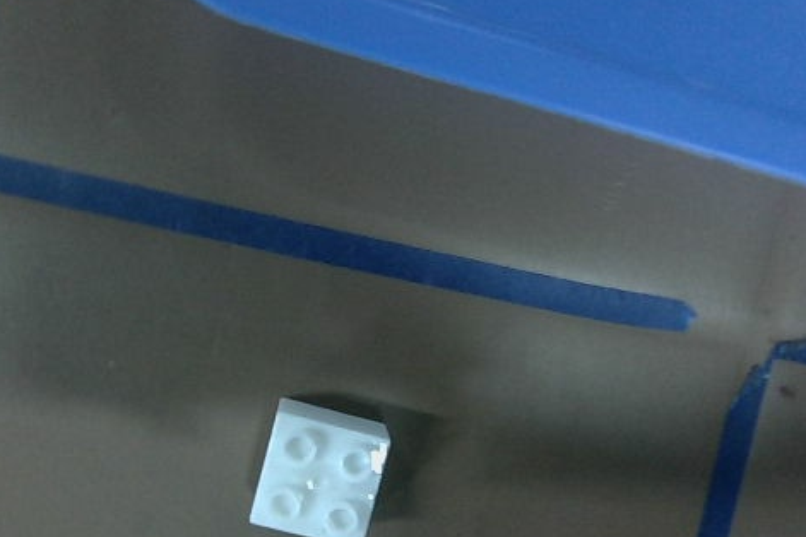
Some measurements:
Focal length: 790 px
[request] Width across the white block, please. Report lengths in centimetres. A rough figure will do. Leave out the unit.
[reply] 3
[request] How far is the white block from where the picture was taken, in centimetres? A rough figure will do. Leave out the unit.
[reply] 22
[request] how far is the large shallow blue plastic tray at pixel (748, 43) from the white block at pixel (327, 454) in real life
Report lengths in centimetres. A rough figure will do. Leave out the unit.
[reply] 17
